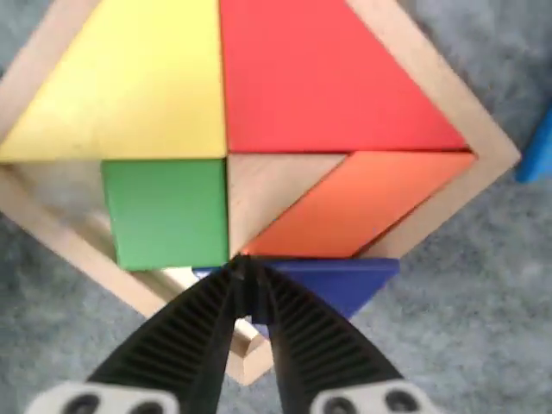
Range to the yellow triangle at (147, 96)?
about 10.8 cm
Checking: how far is the red triangle at (319, 78) from the green square at (165, 211)?
about 6.0 cm
Need the closer of pixel (417, 368) and the green square at (165, 211) to the camera.
the green square at (165, 211)
Check whether pixel (86, 244) lies at a greater depth than the red triangle at (319, 78). True or false?
true
What is the Euclidean distance between pixel (417, 368) and the yellow triangle at (147, 96)?
about 13.5 cm
Find out if pixel (356, 236) is farther than 5 cm from the camera
True or false?
true
How much is the distance from pixel (500, 23) to pixel (86, 244)?
about 14.0 cm
